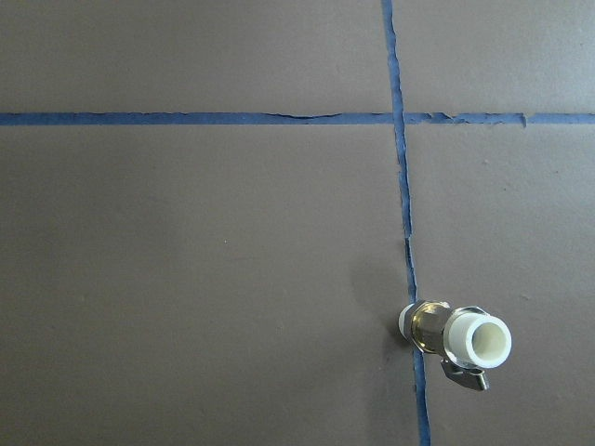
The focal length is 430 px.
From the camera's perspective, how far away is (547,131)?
406mm

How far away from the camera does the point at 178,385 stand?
12.77 inches

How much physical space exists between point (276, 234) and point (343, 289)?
0.07m

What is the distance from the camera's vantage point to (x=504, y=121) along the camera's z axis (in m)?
0.40

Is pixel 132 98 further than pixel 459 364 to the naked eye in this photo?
Yes

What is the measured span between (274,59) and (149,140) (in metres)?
0.12

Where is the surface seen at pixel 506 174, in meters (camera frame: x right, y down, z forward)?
(0.189, -0.047, 0.393)

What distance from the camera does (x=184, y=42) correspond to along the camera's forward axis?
0.35 meters

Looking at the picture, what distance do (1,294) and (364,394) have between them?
28.3 centimetres

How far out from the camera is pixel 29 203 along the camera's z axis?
0.32 meters

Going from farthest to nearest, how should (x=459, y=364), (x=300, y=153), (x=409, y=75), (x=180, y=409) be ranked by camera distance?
1. (x=409, y=75)
2. (x=300, y=153)
3. (x=180, y=409)
4. (x=459, y=364)

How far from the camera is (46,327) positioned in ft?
1.02

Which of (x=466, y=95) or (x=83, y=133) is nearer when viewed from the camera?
(x=83, y=133)

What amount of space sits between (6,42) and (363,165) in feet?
0.96

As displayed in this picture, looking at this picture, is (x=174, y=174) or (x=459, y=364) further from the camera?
(x=174, y=174)

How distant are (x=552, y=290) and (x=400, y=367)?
161 mm

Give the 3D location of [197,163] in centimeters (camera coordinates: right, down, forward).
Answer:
(-8.0, -4.9, 34.3)

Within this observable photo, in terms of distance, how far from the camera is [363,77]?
37.6 cm

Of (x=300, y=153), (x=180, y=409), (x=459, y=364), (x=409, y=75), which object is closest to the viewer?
(x=459, y=364)

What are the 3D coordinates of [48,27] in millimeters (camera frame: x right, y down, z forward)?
(-192, -153, 331)

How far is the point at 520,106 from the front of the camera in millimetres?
403

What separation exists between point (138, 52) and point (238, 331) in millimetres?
234

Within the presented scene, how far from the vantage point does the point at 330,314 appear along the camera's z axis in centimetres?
35.1
